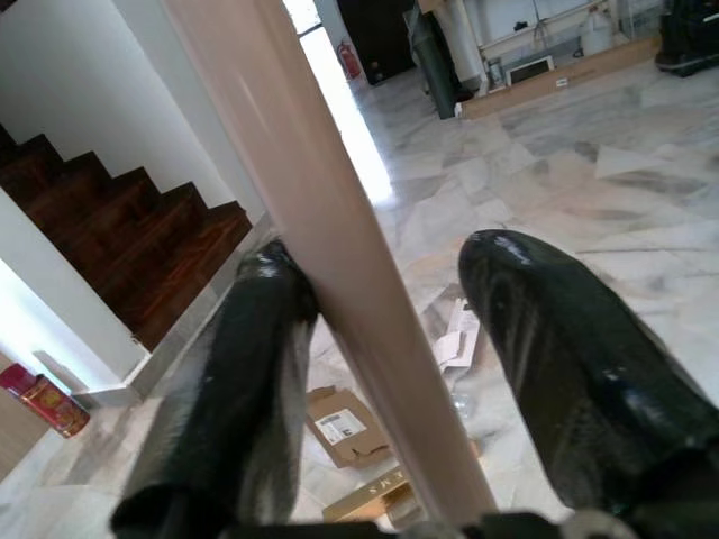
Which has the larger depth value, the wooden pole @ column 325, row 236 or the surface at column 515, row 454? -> the surface at column 515, row 454
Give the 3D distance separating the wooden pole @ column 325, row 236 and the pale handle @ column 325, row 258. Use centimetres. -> 0.5 centimeters
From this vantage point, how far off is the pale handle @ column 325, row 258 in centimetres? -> 8.9 centimeters
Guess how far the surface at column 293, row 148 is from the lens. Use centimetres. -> 8.2 centimeters
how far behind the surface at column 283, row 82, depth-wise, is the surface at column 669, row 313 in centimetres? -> 87.8 centimeters
